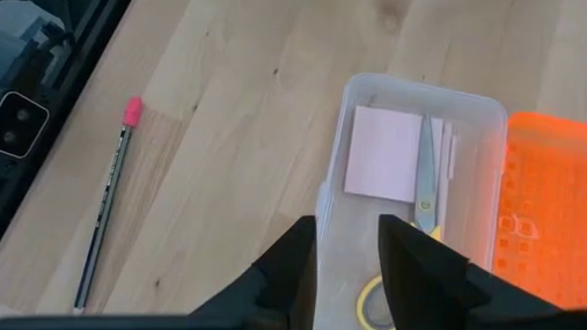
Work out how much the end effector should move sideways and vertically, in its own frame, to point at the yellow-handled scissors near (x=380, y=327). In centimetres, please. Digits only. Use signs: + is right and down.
(4.1, 16.2)
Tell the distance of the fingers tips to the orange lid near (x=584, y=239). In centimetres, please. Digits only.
31.1
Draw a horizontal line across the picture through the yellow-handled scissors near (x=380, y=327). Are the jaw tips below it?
no
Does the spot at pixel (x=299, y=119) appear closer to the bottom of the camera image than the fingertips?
no
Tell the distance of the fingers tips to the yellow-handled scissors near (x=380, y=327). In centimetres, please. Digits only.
21.5
